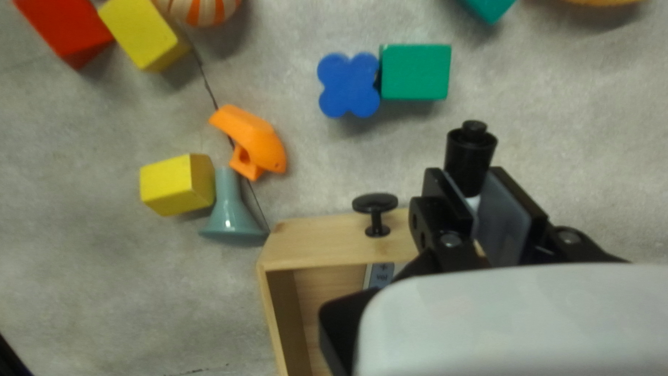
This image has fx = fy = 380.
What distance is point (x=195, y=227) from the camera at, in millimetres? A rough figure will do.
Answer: 324
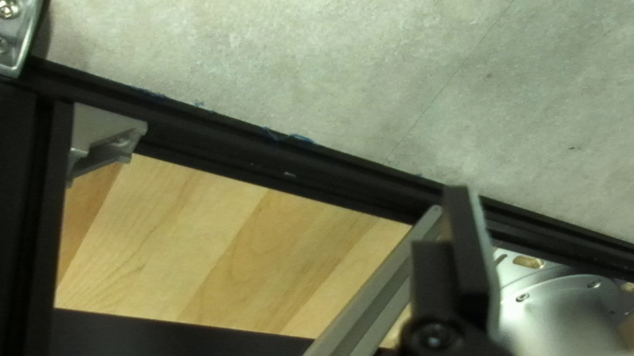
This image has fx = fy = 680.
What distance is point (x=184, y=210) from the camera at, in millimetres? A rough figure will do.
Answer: 353
